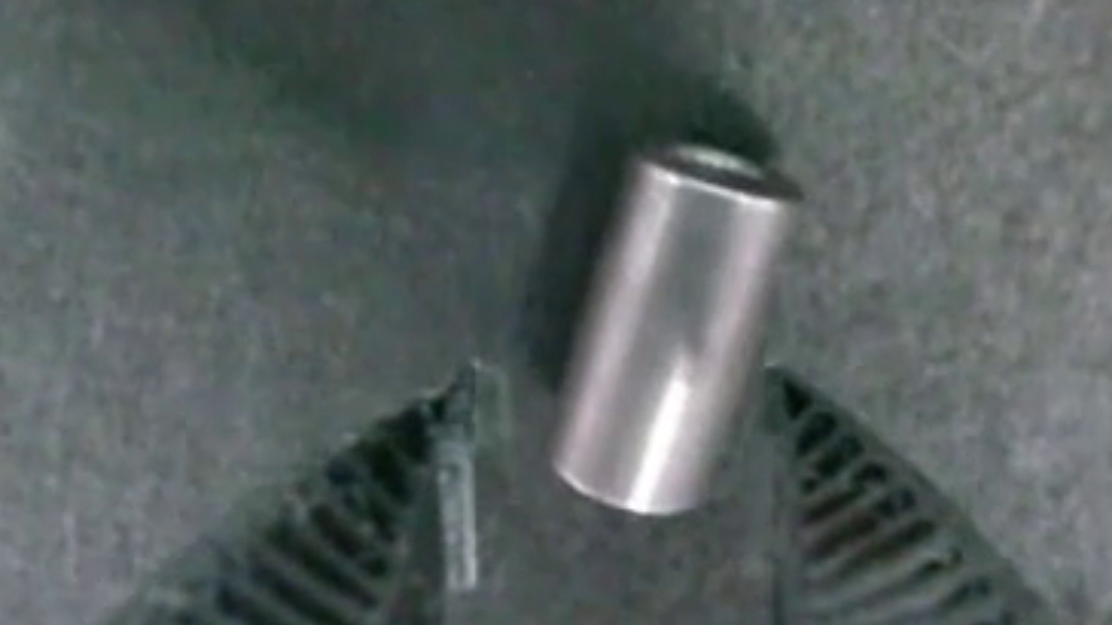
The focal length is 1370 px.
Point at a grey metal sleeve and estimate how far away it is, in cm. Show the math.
Location: (671, 321)
Edges: (617, 508), (726, 153)
Apparent size = sqrt((726 - 617)**2 + (508 - 153)**2) = 371 px
Actual size ~ 3.8 cm
Depth = focal length * actual size / apparent size = 1370 * 3.8 / 371 = 14.0 cm
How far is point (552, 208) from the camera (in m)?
0.146
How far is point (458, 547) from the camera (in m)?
0.128
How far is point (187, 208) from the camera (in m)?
0.151
